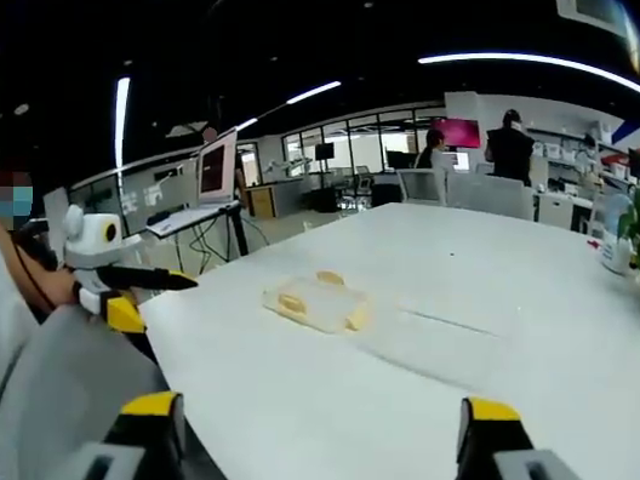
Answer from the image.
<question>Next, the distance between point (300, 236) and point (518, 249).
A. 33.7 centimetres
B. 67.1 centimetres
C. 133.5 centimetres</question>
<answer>B</answer>
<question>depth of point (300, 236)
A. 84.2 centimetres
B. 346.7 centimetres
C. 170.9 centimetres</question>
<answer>A</answer>
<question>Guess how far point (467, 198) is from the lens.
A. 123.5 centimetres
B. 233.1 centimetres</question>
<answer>A</answer>
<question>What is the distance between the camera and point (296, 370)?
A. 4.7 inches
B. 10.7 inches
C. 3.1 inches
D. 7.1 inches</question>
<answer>B</answer>
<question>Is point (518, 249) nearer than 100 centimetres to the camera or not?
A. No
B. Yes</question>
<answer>B</answer>
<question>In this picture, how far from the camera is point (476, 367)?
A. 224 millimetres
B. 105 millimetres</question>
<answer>A</answer>
